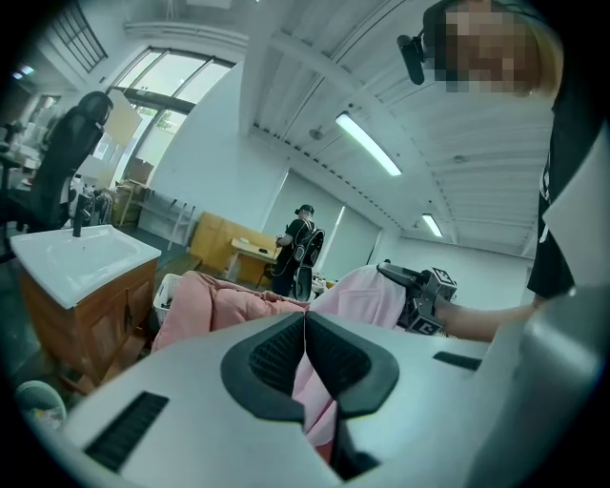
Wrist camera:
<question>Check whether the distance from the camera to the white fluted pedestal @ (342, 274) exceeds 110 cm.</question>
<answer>Not in frame.</answer>
<question>Camera-wise, the seat @ (214, 306) or the point at (384, 254), which is closer?</question>
<answer>The seat @ (214, 306).</answer>
<question>Are the camera and the person @ (301, 249) more than 400 cm apart?</question>
<answer>No.</answer>
